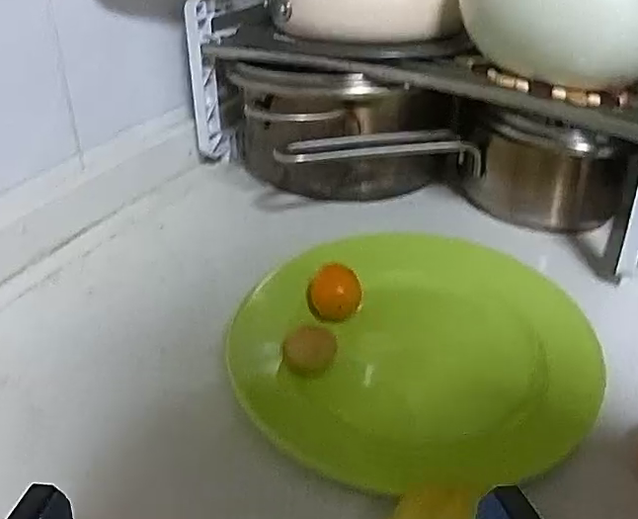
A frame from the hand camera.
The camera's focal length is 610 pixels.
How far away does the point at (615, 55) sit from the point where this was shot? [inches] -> The camera is 14.1 in from the point at (615, 55).
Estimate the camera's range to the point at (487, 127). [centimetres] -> I'd say 47.2 cm.
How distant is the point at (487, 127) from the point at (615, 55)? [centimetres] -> Roughly 13.4 cm in a straight line.
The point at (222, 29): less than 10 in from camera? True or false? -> False
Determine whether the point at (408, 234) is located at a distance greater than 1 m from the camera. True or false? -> False
